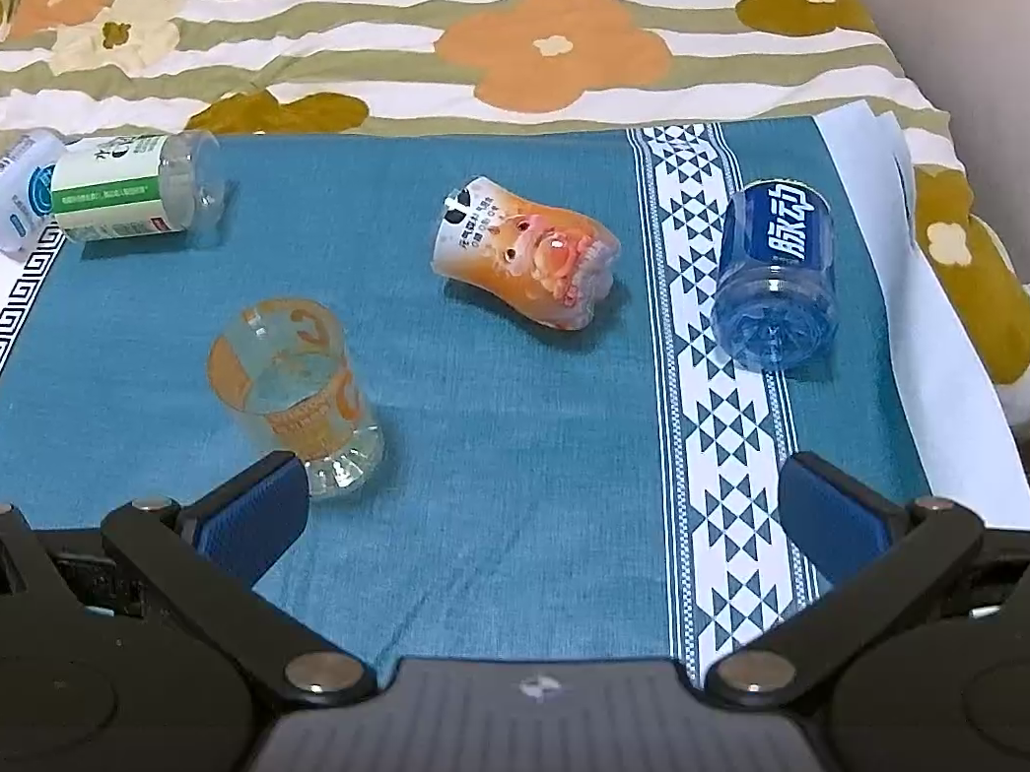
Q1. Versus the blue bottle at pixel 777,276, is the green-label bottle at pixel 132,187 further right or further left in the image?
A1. Left

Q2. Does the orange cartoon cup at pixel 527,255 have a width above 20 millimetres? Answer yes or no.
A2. Yes

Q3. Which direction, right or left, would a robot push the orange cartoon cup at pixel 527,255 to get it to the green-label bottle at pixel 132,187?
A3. Left

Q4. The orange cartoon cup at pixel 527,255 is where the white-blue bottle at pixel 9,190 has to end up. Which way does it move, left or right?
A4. Right

